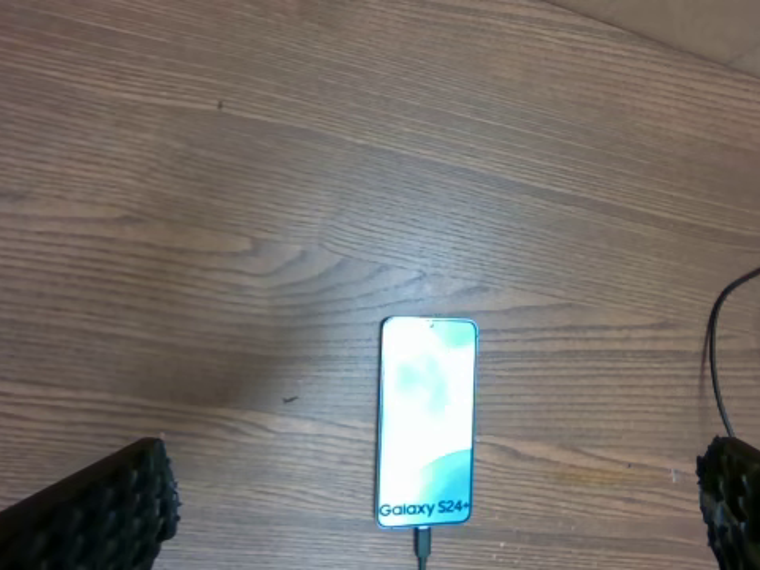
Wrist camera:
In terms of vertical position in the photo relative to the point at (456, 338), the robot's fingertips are further down.
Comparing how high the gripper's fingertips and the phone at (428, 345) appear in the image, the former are lower.
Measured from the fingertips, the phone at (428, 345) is 12 inches away.
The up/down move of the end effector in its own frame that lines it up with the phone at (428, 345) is 6 inches down.
